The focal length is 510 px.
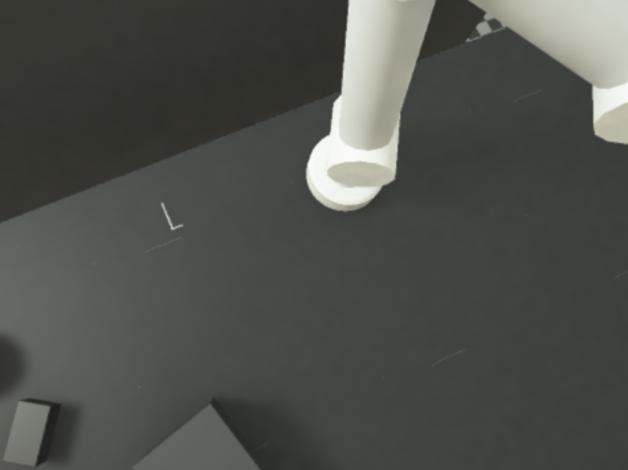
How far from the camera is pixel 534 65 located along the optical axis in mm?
788

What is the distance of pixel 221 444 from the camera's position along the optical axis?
503 mm

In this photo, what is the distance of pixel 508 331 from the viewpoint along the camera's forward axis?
68.2 centimetres

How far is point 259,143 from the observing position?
2.273ft

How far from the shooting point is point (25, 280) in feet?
1.970

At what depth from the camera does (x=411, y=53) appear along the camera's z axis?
39.8 cm

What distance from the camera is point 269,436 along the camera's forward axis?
0.603 m

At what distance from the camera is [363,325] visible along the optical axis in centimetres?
65.4
